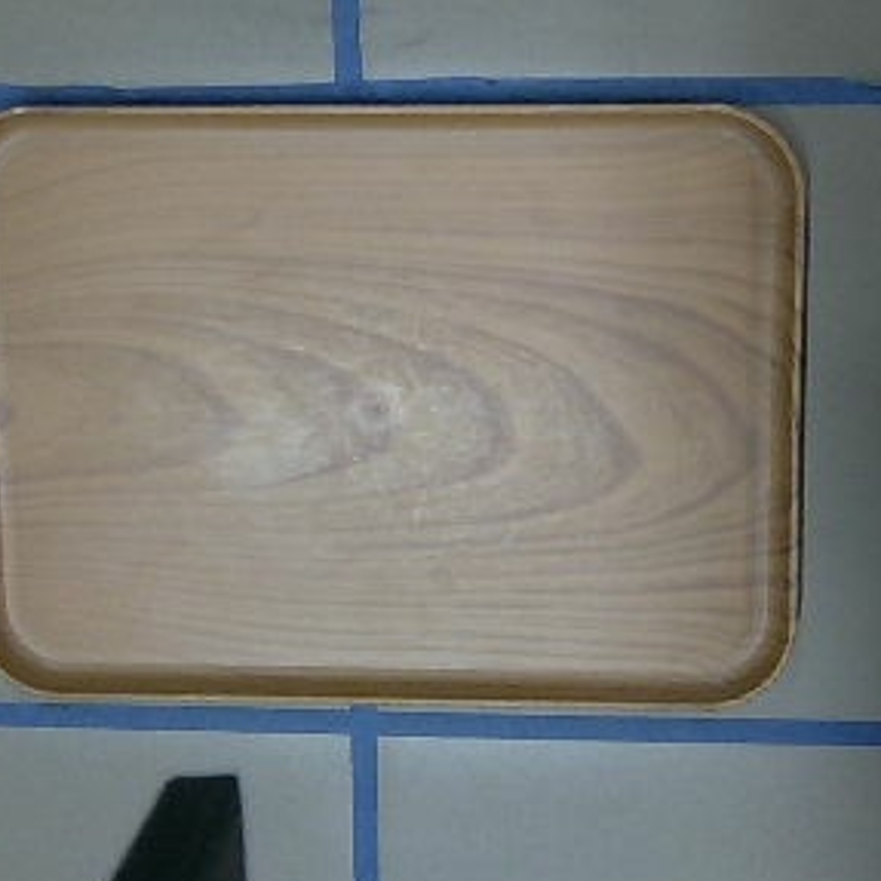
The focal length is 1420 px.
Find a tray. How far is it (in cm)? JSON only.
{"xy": [360, 403], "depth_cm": 52.9}
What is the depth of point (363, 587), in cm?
53.9
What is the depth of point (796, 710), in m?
0.539
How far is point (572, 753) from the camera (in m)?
0.546
